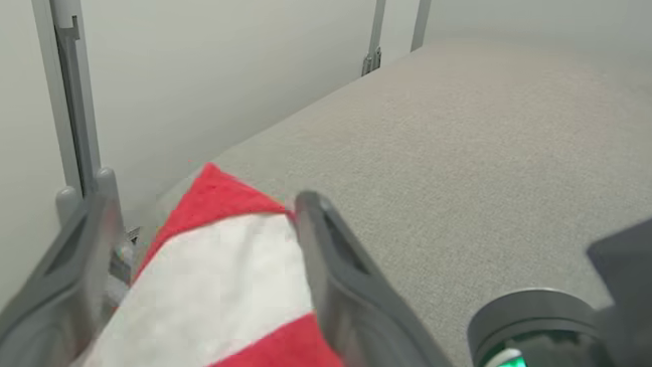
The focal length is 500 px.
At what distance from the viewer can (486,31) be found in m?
1.38

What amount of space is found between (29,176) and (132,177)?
0.22 metres

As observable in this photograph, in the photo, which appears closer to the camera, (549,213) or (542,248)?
(542,248)

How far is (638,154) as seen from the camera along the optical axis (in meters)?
0.69

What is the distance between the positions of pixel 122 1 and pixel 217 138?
1.295ft

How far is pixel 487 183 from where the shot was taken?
1.912ft

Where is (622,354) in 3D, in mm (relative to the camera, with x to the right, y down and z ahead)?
(40, 24, 76)

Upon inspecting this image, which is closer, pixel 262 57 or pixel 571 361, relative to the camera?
pixel 571 361

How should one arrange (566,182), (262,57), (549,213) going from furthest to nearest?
(262,57) → (566,182) → (549,213)

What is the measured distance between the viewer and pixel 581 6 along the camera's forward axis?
124.5 centimetres

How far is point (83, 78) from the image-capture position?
2.243 feet

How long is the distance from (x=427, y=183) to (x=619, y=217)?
0.615 feet

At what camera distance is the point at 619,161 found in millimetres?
669

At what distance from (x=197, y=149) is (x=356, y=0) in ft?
2.25

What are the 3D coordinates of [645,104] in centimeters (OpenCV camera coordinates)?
(48.7, -12.4, 85.4)

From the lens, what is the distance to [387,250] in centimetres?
48.3

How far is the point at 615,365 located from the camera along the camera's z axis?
79mm

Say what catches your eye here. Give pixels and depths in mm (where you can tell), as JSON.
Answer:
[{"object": "clothing", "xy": [201, 348]}, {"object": "seat", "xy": [482, 147], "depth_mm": 660}]
